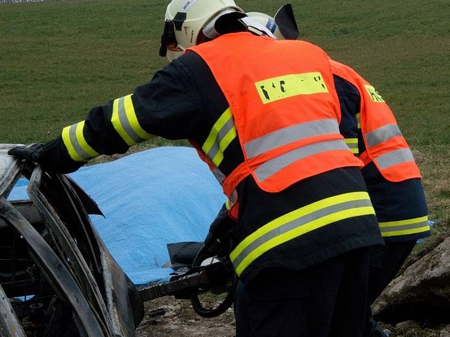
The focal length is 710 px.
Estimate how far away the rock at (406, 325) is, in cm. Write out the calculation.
Edges: (395, 327), (417, 323)
True size ≈ 13.0 cm
Size in the image = √((417 - 395)² + (327 - 323)²) = 22 px
Depth = focal length × true size / size in the image = 710 × 13.0 / 22 = 419.5 cm
